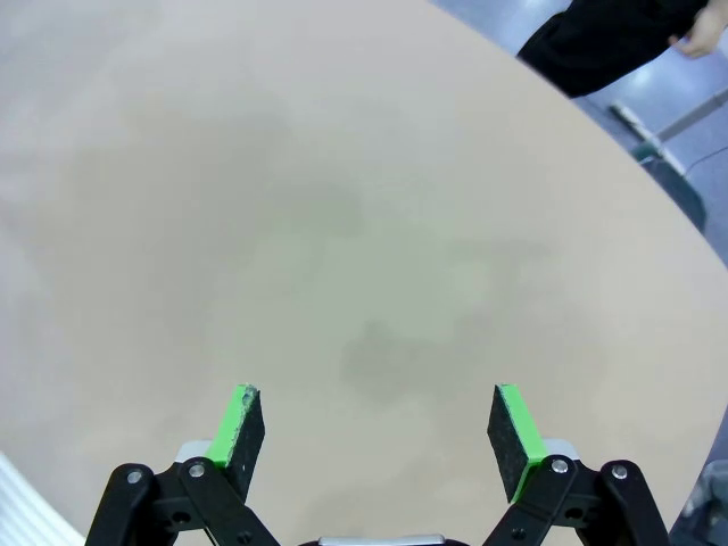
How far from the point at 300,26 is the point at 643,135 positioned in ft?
5.688

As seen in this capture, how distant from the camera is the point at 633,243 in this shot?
32.4 centimetres

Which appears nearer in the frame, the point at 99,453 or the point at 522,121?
the point at 99,453

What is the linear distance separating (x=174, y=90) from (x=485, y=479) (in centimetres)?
39.9

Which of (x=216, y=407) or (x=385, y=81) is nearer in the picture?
(x=216, y=407)

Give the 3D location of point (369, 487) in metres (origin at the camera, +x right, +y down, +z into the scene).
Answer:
(0.003, 0.150, 0.271)

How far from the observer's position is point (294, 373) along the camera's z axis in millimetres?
277

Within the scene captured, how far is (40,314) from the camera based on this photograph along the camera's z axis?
0.845ft

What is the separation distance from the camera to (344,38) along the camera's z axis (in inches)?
12.41

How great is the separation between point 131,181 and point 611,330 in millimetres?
413

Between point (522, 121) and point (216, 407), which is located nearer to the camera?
point (216, 407)

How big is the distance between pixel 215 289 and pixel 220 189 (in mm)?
74

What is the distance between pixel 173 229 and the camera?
27.9cm

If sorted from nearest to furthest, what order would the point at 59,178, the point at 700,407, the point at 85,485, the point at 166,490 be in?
1. the point at 166,490
2. the point at 85,485
3. the point at 59,178
4. the point at 700,407

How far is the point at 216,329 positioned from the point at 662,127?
6.619ft

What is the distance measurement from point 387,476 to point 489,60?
1.184 feet

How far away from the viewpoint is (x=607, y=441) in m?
0.295

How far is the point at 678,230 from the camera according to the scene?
13.21 inches

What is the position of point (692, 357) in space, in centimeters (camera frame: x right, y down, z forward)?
(33.2, 7.9, 31.8)

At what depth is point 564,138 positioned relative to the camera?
0.328 m

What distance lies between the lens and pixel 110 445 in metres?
0.253

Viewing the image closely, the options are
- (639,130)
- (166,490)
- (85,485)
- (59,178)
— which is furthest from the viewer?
(639,130)

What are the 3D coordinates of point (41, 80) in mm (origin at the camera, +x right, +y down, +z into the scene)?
(-319, -197, 278)
